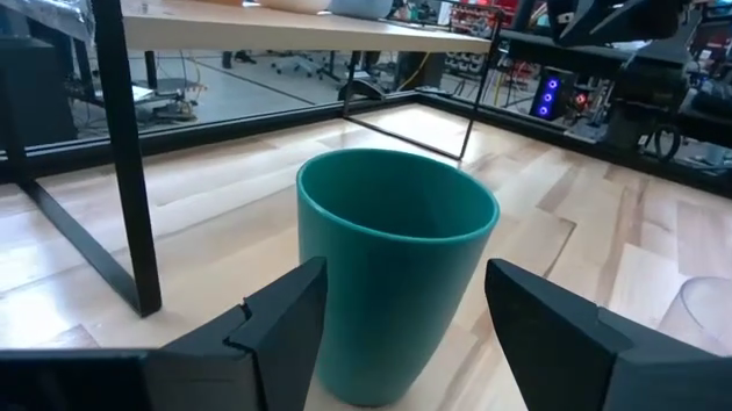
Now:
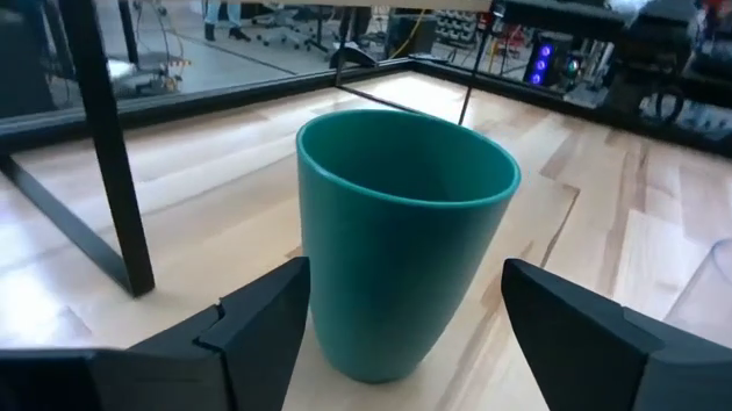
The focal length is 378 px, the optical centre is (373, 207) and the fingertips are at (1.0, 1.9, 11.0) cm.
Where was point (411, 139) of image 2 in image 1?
[402, 177]
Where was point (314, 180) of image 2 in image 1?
[310, 214]
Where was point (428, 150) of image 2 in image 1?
[417, 187]
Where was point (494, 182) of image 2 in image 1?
[475, 219]
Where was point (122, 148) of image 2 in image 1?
[141, 174]
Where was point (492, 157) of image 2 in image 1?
[475, 195]
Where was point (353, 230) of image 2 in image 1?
[345, 261]
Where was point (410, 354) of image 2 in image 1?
[400, 381]
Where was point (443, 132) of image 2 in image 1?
[431, 171]
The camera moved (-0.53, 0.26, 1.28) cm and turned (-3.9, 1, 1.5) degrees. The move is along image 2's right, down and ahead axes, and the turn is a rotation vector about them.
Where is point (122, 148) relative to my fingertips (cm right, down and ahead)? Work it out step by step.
In image 1: (141, 174)
Lens distortion: small
Without the rotation = (141, 174) rotated by (3.9, -1, -1.5) degrees = (129, 154)
Shift in x = 129 − 122 = 7 px, too small to triangulate
Estimated depth ≈ 15.1 cm
Right of the camera ≈ -10.2 cm
Down from the camera ≈ -2.4 cm
From the fingertips = (right, down, depth) − fingertips = (-10.2, -2.4, 15.1) − (1.0, 1.9, 11.0) = (-11.2, -4.3, 4.1) cm
Between the fingers? no
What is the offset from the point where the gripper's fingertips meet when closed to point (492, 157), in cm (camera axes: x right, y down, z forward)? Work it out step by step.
In image 1: (475, 195)
Lens distortion: small
Without the rotation = (475, 195) rotated by (3.9, -1, -1.5) degrees = (468, 167)
Shift in x = 468 − 492 = -24 px
Pixels from centre = 468 − 373 = 95 px
Depth = (focal length × move right − pixels from centre × move ahead) ÷ shift = (378 × (-0.53) − 95 × 1.28) ÷ (-24) = (-200.34 − 121.6) ÷ (-24) = -321.94 ÷ (-24) = 13.4 cm
Right of the camera = (x − centre x) × depth ÷ focal length = (492 − 373) × 13.4 ÷ 378 = 4.2 cm
Down from the camera = (y − centre y) × depth ÷ focal length = (157 − 207) × 13.4 ÷ 378 = -1.8 cm
From the fingertips = (right, down, depth) − fingertips = (4.2, -1.8, 13.4) − (1.0, 1.9, 11.0) = (3.2, -3.7, 2.4) cm
Between the fingers? no
